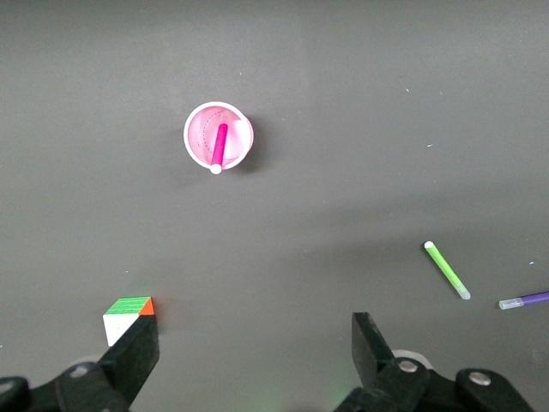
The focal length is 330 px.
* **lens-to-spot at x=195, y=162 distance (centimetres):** 55.1
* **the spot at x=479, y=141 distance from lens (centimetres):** 54.0
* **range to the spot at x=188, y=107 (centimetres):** 53.1
